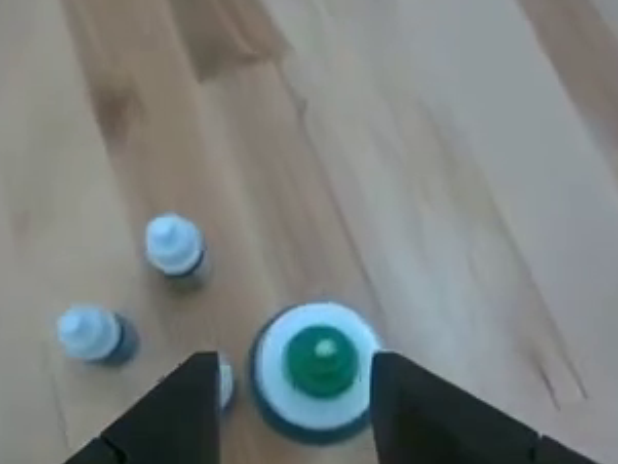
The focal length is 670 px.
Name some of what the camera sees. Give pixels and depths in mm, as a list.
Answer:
- green-tipped bottle (315, 368): 140 mm

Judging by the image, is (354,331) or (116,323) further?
(116,323)

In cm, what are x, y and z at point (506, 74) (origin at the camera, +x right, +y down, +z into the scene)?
(7.6, -6.1, 27.2)

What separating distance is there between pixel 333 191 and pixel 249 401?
0.084 m

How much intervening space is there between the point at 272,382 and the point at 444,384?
0.055m

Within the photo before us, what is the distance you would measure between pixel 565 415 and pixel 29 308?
0.638 feet

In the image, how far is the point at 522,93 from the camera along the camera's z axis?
27.0 centimetres

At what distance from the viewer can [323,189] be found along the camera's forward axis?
0.257m

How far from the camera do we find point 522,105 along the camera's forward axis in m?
0.269

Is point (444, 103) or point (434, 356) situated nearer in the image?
point (434, 356)

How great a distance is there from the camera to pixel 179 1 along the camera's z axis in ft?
0.922

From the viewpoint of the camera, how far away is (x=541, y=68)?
0.274 m

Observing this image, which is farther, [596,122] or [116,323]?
[596,122]

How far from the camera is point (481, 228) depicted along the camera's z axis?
0.831 feet

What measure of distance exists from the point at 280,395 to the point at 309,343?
1.2 centimetres

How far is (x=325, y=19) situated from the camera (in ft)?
0.916

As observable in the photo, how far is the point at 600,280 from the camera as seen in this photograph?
24.9 cm

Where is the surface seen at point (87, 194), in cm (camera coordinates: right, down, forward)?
(-8.7, -1.5, 25.4)
